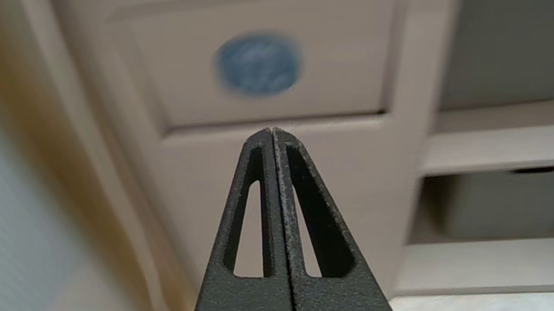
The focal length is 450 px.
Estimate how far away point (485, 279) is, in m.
0.962
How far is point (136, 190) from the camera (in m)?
0.653
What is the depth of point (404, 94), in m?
0.550
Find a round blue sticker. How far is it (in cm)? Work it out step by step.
Position in the image: (258, 57)
Opposite edges: (216, 64), (299, 64)
Apparent size = 299 - 216 = 83 px
Physical size ≈ 9.8 cm
Distance from the camera = focal length * physical size / apparent size = 450 * 9.8 / 83 = 53.1 cm
